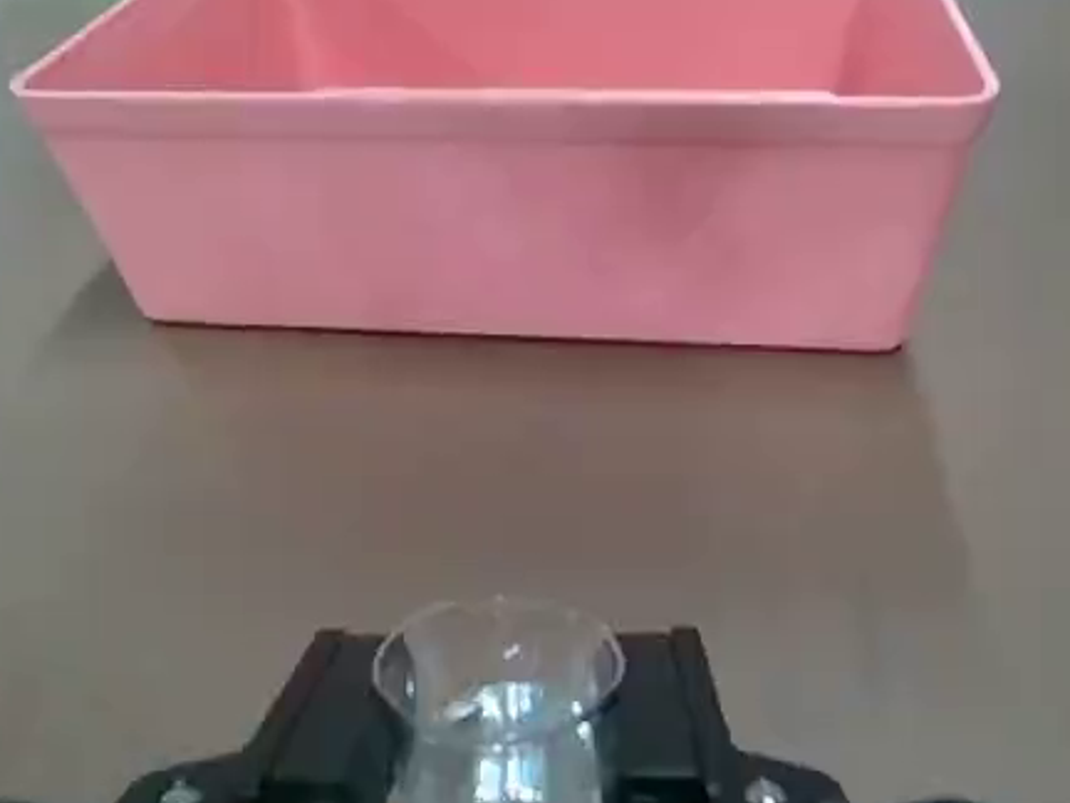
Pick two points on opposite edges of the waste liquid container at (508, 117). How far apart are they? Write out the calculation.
True size ~ 30.4 cm
Edge pixels: (33, 120), (984, 120)
Size in pixels = 984 - 33 = 951 px
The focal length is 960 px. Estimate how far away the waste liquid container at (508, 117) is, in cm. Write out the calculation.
Distance from the camera = focal length * true size / size in pixels = 960 * 30.4 / 951 = 30.7 cm
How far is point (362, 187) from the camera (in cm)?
32.2
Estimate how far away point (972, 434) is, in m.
0.32
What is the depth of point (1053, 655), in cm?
25.3
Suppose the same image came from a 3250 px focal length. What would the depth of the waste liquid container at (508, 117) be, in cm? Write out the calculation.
Distance from the camera = focal length * true size / size in pixels = 3250 * 30.4 / 951 = 103.9 cm
